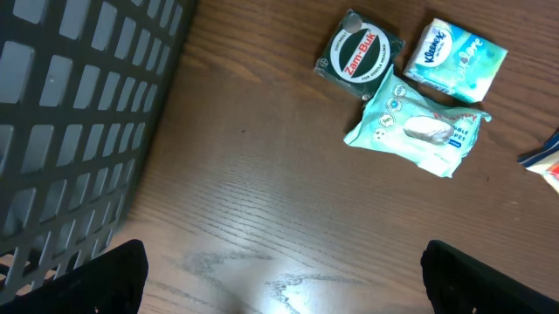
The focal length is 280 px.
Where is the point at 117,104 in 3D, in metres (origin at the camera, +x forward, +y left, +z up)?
(0.201, 0.117, 0.038)

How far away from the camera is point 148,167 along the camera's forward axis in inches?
12.34

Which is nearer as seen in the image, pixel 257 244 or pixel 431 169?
pixel 431 169

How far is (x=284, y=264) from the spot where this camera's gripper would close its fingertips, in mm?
235

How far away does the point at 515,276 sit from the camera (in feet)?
0.98

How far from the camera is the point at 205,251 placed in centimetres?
31.8

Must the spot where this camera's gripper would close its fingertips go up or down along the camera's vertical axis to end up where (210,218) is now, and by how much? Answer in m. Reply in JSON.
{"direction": "down", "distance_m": 0.034}

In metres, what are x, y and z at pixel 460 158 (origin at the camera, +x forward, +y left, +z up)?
(0.265, -0.168, 0.000)

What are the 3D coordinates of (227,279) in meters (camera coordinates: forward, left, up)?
(0.320, 0.061, -0.138)

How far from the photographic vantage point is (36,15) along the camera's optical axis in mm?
119

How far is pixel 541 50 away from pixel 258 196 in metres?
0.32

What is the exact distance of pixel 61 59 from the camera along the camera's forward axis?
0.14 meters

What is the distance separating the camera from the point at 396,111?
0.27 meters

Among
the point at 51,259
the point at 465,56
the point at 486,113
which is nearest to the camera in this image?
the point at 51,259

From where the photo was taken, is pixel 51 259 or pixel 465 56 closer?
pixel 51 259

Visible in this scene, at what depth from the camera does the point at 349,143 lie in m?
0.29

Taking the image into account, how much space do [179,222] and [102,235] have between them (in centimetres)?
7.8

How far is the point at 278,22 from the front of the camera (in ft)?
0.96

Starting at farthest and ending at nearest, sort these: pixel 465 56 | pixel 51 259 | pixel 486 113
pixel 486 113 → pixel 465 56 → pixel 51 259

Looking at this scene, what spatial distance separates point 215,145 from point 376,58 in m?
0.18

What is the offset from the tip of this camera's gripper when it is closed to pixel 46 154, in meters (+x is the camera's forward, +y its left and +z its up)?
(0.055, 0.125, 0.035)

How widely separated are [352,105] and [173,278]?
0.28m

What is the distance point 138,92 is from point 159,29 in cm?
5.3

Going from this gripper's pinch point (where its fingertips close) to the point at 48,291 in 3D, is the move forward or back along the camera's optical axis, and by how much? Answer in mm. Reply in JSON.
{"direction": "back", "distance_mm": 32}

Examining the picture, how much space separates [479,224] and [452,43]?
18.8 centimetres

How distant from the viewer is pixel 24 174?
141 mm
